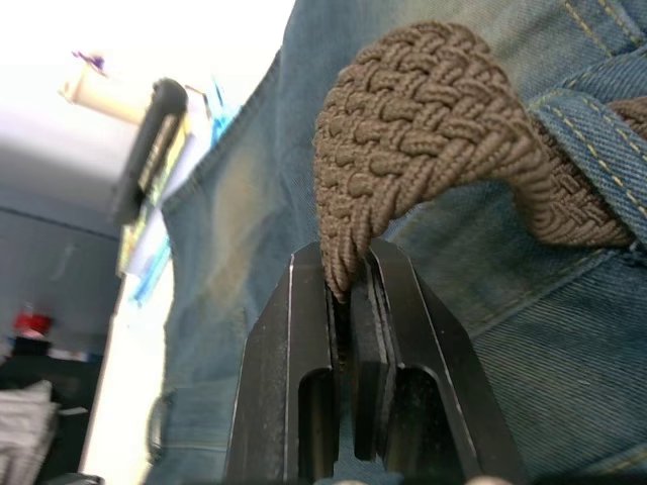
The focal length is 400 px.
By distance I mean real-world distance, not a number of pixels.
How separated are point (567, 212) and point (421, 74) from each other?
1.72 inches

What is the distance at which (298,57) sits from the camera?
25.6cm

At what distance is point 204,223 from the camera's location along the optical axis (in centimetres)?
39.5

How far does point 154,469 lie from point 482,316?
267mm

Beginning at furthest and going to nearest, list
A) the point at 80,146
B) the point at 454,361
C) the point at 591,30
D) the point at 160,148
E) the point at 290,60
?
the point at 80,146 > the point at 160,148 > the point at 290,60 > the point at 591,30 > the point at 454,361

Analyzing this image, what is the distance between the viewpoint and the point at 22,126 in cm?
81.5

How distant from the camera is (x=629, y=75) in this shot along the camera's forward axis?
94 mm

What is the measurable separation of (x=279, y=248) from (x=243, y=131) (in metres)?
0.170

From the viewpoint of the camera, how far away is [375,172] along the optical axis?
0.065m

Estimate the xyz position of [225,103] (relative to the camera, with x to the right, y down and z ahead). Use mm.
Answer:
(-124, -172, 508)

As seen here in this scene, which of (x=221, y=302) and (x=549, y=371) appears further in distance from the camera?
(x=221, y=302)

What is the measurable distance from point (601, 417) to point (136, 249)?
1.862ft

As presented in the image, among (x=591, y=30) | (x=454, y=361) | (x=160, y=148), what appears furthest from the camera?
(x=160, y=148)

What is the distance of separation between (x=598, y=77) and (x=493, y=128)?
6.6 centimetres

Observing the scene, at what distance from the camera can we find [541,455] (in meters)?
0.093

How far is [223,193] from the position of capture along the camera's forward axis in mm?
376

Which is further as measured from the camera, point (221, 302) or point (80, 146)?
point (80, 146)

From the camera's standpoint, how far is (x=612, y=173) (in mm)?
77

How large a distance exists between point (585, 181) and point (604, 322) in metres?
0.033

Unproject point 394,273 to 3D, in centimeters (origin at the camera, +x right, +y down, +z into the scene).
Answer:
(1.3, 0.7, 7.3)

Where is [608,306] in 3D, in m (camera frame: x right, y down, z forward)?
(0.063, 0.016, 0.086)

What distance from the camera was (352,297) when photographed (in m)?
0.069

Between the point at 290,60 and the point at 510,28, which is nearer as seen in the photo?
the point at 510,28
